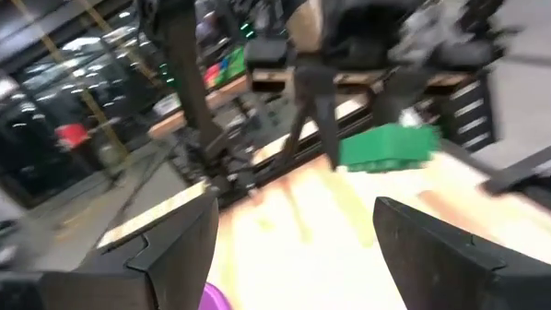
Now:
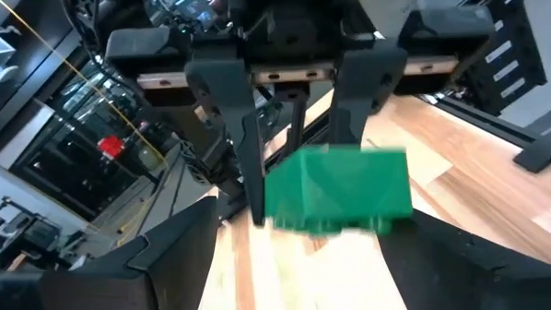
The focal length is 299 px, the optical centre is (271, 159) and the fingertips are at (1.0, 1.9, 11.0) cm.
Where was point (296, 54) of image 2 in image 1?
[363, 66]
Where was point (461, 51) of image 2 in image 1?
[468, 71]
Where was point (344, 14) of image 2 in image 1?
[392, 46]
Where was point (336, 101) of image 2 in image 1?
[385, 98]
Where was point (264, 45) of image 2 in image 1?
[345, 59]
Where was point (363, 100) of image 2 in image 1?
[404, 98]
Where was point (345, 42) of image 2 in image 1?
[389, 62]
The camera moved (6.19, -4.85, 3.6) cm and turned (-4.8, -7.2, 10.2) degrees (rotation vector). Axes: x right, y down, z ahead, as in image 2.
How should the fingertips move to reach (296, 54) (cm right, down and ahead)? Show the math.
In image 1: (363, 66)
Lens distortion: small
With the camera's turn undone = (363, 66) rotated by (4.8, 7.2, -10.2) degrees = (388, 13)
Disparity in x = 388 − 296 = 92 px
Pixels from centre = 388 − 271 = 117 px
Depth = (focal length × move right − pixels from centre × move ahead) ÷ disparity = (299 × 6.19 − 117 × 3.6) ÷ 92 = (1850.81 − 421.2) ÷ 92 = 1429.61 ÷ 92 = 15.5 cm
Right of the camera = (x − centre x) × depth ÷ focal length = (296 − 271) × 15.5 ÷ 299 = 1.3 cm
Down from the camera = (y − centre y) × depth ÷ focal length = (54 − 159) × 15.5 ÷ 299 = -5.4 cm
From the fingertips = (right, down, depth) − fingertips = (1.3, -5.4, 15.5) − (1.0, 1.9, 11.0) = (0.3, -7.3, 4.5) cm
Between the fingers? no
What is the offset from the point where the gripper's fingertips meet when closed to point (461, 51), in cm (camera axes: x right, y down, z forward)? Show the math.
In image 1: (468, 71)
Lens distortion: small
With the camera's turn undone = (468, 71) rotated by (4.8, 7.2, -10.2) degrees = (511, -9)
Disparity in y = -9 − 51 = -60 px
Pixels from centre = -9 − 159 = -168 px
Depth = (focal length × move down − pixels from centre × move ahead) ÷ disparity = (299 × (-4.85) − (-168) × 3.6) ÷ (-60) = (-1450.15 − (-604.8)) ÷ (-60) = -845.35 ÷ (-60) = 14.1 cm
Right of the camera = (x − centre x) × depth ÷ focal length = (461 − 271) × 14.1 ÷ 299 = 9.0 cm
Down from the camera = (y − centre y) × depth ÷ focal length = (51 − 159) × 14.1 ÷ 299 = -5.1 cm
From the fingertips = (right, down, depth) − fingertips = (9.0, -5.1, 14.1) − (1.0, 1.9, 11.0) = (8.0, -7.0, 3.1) cm
Between the fingers? no
